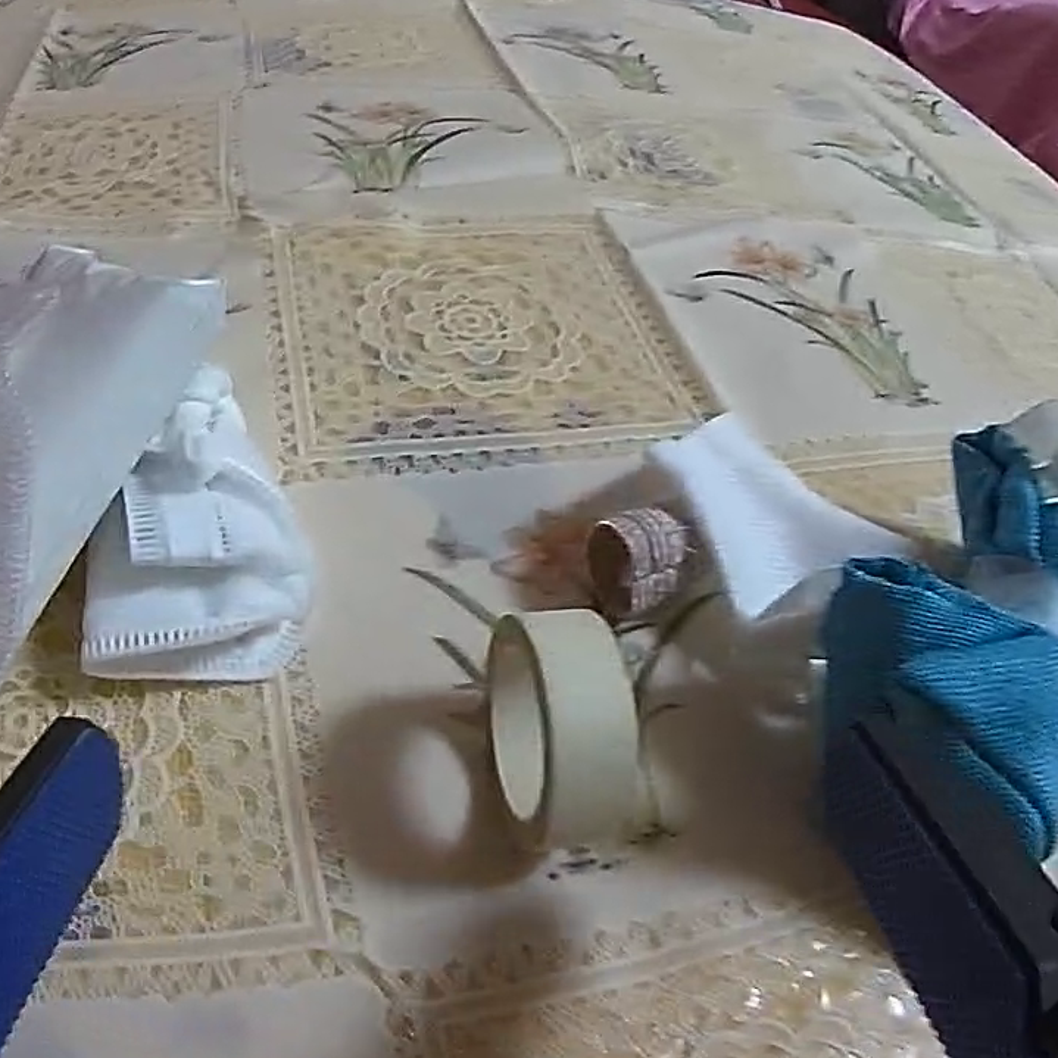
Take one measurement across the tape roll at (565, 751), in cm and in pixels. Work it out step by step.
Physical size: about 3.5 cm
Opposite edges: (544, 611), (581, 845)
Size in pixels = sqrt((581 - 544)^2 + (845 - 611)^2) = 237 px
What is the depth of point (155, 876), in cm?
12.5
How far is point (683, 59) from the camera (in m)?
0.401
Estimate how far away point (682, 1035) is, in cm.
11.8
